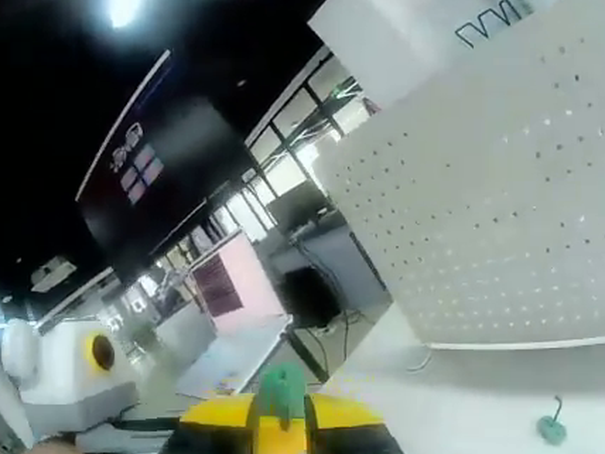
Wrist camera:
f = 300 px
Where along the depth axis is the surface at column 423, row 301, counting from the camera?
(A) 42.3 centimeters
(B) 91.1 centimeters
A
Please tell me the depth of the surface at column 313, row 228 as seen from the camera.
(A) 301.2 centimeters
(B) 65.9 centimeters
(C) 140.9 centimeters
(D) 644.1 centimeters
A
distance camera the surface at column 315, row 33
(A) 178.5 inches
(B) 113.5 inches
B
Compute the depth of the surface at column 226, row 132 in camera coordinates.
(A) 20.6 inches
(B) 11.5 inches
A
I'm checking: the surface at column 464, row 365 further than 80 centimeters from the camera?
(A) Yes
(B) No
B
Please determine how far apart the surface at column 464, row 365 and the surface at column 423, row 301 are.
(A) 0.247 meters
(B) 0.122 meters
B
